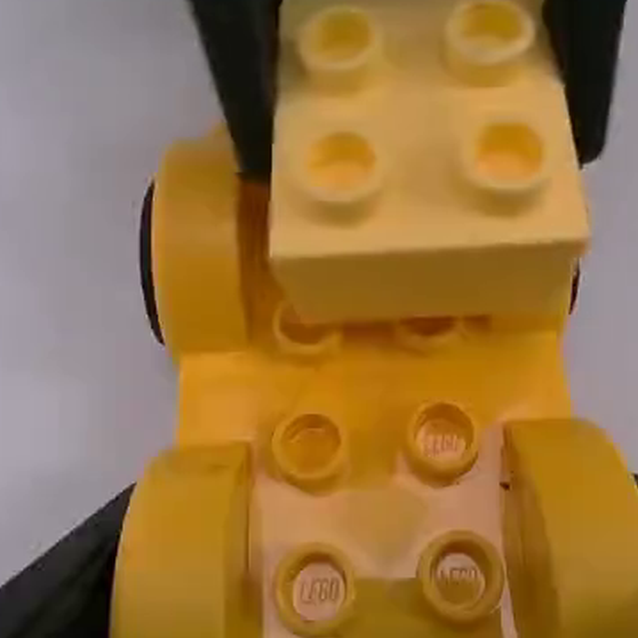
| wrist frame vert delta from the gripper axis to the pale yellow block seen at (427, 221) | Up: 5 centimetres |
